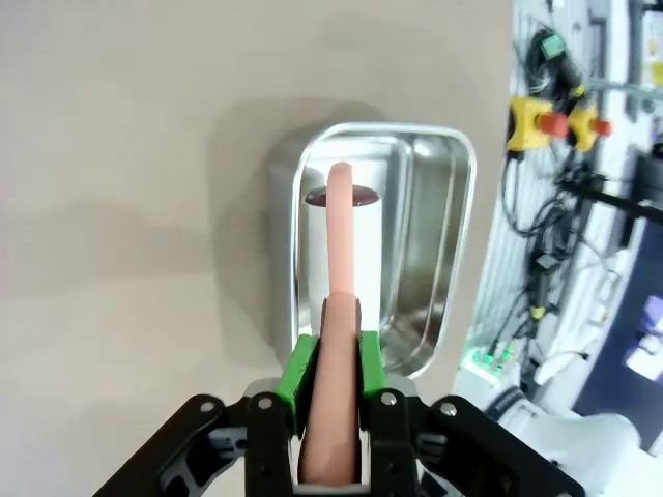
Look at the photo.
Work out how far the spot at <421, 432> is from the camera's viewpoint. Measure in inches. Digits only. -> 3.7
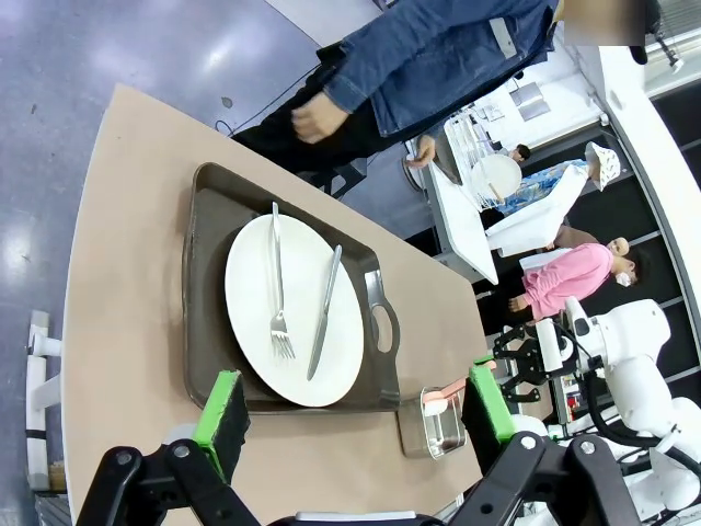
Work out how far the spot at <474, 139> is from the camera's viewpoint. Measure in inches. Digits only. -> 81.1
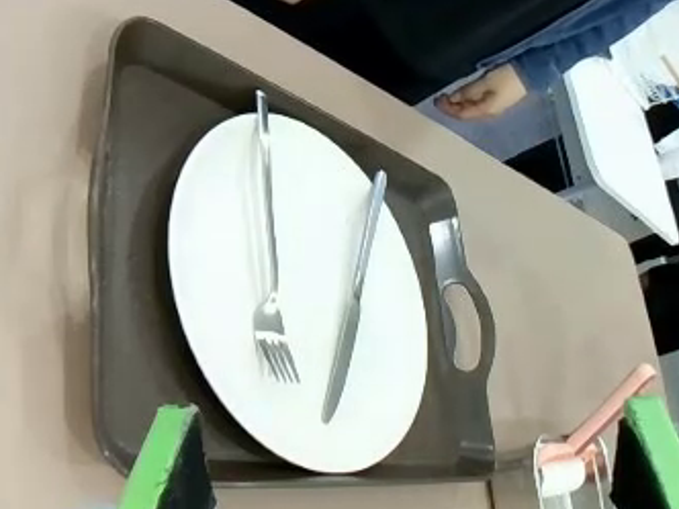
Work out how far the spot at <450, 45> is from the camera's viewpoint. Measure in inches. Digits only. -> 27.8
